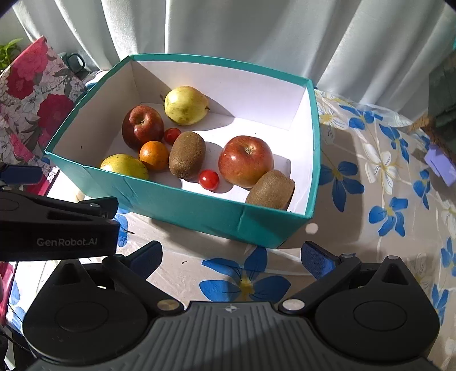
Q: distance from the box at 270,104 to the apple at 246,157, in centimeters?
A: 12.1 cm
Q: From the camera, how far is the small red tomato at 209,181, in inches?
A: 10.5 in
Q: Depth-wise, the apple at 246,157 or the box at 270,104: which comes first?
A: the apple
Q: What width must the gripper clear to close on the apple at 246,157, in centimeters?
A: 6.7 cm
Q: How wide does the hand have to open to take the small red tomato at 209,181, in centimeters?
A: 2.7 cm
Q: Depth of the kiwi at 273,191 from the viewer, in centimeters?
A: 23.0 cm
